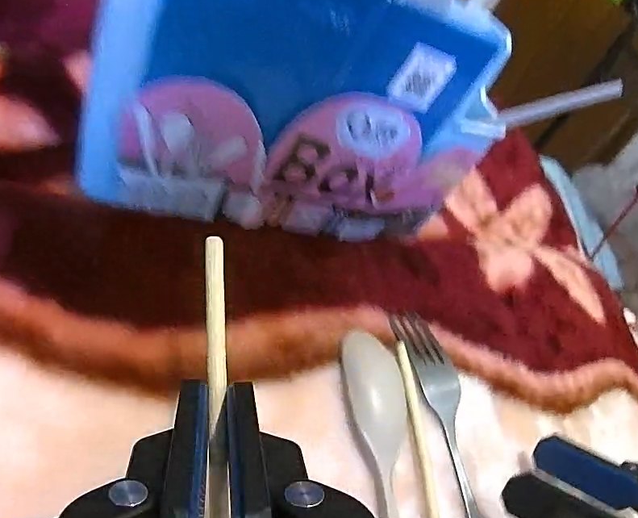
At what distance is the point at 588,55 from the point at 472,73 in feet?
3.007

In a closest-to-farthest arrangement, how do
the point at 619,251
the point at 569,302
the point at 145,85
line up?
the point at 145,85, the point at 569,302, the point at 619,251

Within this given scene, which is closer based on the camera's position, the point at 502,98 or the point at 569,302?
the point at 569,302

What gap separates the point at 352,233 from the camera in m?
0.241

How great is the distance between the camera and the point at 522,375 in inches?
9.72

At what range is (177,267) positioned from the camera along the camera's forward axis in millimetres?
186

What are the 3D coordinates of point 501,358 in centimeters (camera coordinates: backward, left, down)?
(-24.7, -9.7, 5.1)

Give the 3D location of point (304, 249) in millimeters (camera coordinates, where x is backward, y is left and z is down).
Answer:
(-223, 6, -4)

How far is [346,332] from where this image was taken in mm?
206

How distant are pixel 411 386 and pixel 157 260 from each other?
0.378 ft

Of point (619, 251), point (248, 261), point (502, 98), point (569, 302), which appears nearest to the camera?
point (248, 261)

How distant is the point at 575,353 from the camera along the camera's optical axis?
285mm

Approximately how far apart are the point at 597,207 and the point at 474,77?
51.8 cm

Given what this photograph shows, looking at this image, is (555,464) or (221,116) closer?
(221,116)

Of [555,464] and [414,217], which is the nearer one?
[555,464]

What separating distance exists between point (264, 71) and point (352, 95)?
0.034m

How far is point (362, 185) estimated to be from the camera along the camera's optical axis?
0.691 feet

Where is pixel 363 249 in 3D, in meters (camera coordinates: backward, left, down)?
(-0.243, -0.022, -0.004)

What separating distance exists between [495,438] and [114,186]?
201mm

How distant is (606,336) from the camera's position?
31.9cm

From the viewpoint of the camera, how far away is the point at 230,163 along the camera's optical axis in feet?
0.604

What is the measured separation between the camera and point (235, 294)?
190 mm

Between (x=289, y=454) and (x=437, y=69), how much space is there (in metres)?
0.143
